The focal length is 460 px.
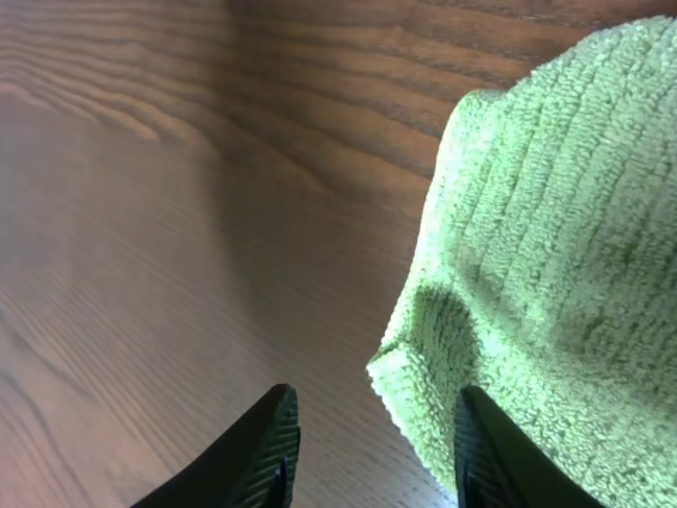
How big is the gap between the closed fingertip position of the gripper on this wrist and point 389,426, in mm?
91

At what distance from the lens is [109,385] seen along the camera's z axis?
31.6cm

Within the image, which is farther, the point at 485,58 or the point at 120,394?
the point at 120,394

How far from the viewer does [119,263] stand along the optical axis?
1.017ft

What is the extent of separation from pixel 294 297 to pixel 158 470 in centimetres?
15.4

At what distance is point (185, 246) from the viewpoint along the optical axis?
0.264 m

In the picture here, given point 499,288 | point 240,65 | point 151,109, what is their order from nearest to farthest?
point 499,288, point 240,65, point 151,109

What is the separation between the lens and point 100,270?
1.065 feet

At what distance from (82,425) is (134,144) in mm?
203

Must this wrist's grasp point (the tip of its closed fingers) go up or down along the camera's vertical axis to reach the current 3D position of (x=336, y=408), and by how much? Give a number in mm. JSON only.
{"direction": "down", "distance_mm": 31}

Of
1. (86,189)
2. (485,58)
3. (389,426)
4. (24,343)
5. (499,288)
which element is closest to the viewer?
(499,288)

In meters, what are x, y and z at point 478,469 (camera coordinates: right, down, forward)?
(0.023, 0.035, 0.072)

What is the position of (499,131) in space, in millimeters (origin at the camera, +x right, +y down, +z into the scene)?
(41, -31, 114)

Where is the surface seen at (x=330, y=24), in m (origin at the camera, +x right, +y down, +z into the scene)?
(-0.003, -0.100, 0.199)

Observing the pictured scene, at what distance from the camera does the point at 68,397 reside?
1.163ft

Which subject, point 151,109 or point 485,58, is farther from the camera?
point 151,109

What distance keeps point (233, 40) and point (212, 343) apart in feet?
0.521

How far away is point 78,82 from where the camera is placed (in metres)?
0.352

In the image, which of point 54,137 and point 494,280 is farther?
point 54,137

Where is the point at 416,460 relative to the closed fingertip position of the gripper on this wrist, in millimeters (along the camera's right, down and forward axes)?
(22, 43, 76)

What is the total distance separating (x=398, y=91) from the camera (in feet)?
0.580

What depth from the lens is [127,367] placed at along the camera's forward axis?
0.990 feet

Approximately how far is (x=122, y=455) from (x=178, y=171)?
187mm

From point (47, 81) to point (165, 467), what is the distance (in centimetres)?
31.7

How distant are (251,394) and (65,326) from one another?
0.681 ft

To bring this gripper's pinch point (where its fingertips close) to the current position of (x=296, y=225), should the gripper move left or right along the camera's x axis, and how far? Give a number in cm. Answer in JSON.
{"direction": "left", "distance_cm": 2.6}

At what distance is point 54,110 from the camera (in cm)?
37.7
